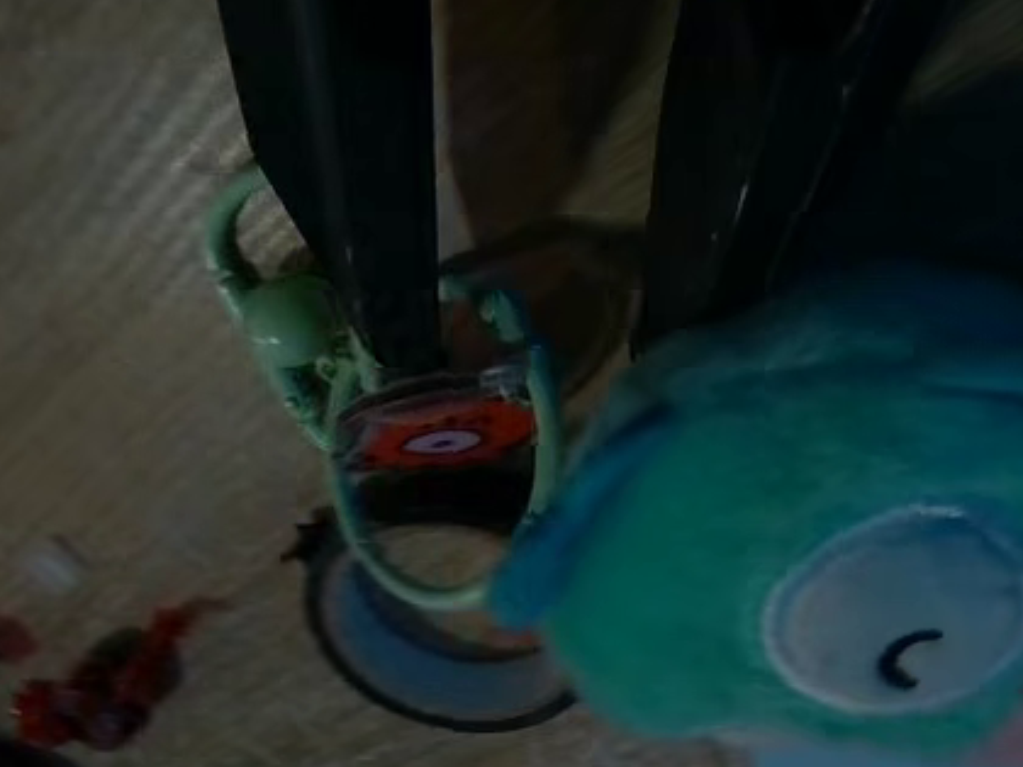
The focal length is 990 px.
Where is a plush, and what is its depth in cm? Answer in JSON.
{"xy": [909, 510], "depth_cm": 7.8}
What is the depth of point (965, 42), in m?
0.10
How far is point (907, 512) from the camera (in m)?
0.08
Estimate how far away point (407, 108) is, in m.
0.07
